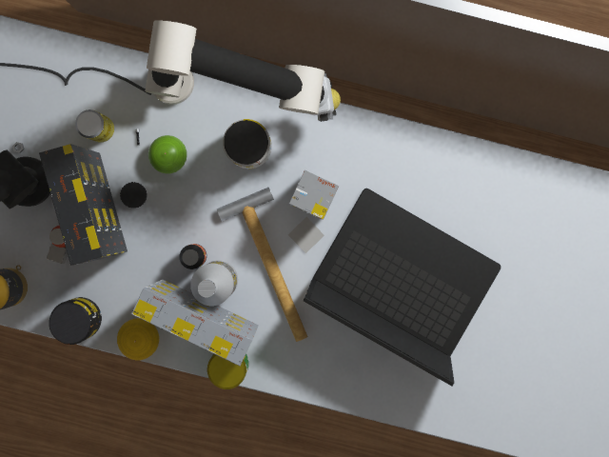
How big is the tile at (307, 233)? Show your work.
Actual size ≈ 5.0 cm
Endpoints: (297, 244), (315, 226)
Size in the image = √((315 - 297)² + (244 - 226)²) = 25 px
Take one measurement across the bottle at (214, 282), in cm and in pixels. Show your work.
Actual size ≈ 7.2 cm
Endpoints: (200, 268), (228, 296)
Size in the image = √((228 - 200)² + (296 - 268)²) = 40 px
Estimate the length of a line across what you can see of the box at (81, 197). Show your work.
Actual size ≈ 20.4 cm
Endpoints: (67, 144), (99, 259)
Size in the image = √((99 - 67)² + (259 - 144)²) = 119 px
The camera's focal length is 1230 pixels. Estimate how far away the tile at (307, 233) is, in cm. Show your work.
Distance from the camera = focal length × actual size / size in the image = 1230 × 5.0 / 25 = 246.0 cm
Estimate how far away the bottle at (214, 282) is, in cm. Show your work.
Distance from the camera = focal length × actual size / size in the image = 1230 × 7.2 / 40 = 221.4 cm
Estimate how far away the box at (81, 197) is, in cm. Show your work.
Distance from the camera = focal length × actual size / size in the image = 1230 × 20.4 / 119 = 210.9 cm
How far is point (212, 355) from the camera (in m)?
2.316
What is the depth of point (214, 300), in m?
2.194
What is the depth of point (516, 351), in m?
2.407
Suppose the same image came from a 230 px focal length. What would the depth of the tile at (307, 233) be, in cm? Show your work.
Distance from the camera = focal length × actual size / size in the image = 230 × 5.0 / 25 = 46.0 cm
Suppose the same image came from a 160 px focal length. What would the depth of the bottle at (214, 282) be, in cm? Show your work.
Distance from the camera = focal length × actual size / size in the image = 160 × 7.2 / 40 = 28.8 cm
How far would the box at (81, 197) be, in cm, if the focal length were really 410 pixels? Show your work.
Distance from the camera = focal length × actual size / size in the image = 410 × 20.4 / 119 = 70.3 cm
